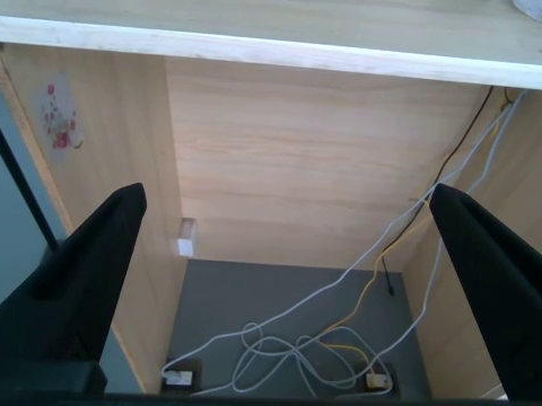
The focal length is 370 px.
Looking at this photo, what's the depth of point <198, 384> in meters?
0.994
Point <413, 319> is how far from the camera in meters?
1.157
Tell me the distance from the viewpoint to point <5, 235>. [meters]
1.233
